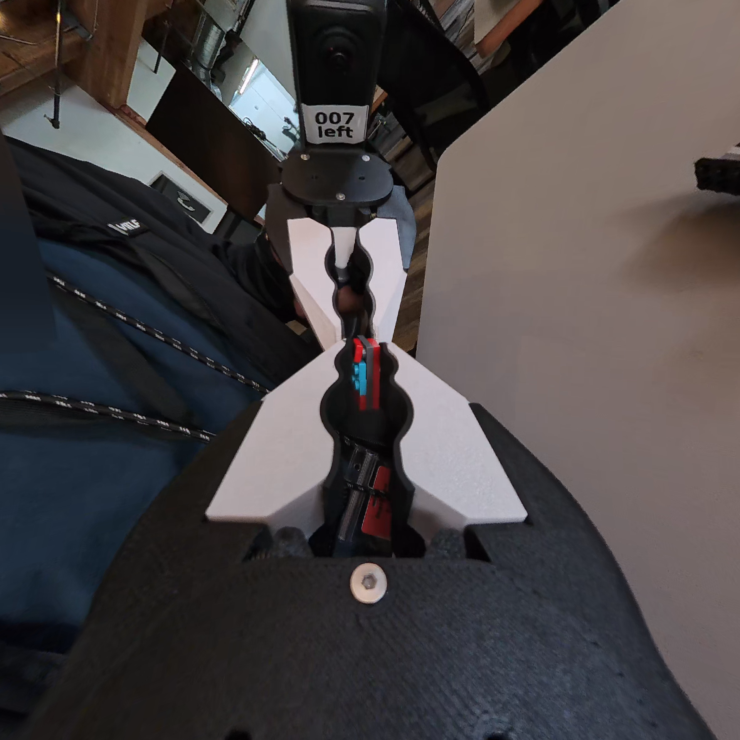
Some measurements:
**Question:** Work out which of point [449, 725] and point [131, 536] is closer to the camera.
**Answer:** Point [449, 725].

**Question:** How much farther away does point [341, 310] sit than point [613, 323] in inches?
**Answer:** Approximately 2.9 inches.

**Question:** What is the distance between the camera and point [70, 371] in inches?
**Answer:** I'd say 7.3 inches.

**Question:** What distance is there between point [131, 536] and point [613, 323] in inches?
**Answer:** Around 8.4 inches.

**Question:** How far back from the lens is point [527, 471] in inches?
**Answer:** The camera is 3.0 inches from point [527, 471].

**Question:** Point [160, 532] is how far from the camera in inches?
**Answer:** Its depth is about 2.4 inches.

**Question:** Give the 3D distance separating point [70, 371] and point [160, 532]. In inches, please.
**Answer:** Just about 7.5 inches.

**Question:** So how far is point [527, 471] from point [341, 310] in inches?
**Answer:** It comes to 7.4 inches.

